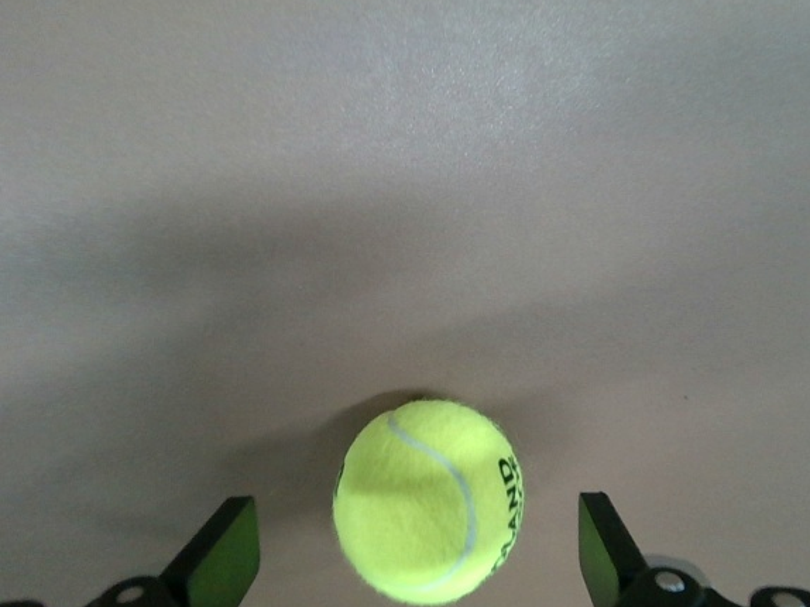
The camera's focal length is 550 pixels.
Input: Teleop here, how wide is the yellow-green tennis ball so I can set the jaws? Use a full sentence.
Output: Measured across, the yellow-green tennis ball comes to 0.061 metres.
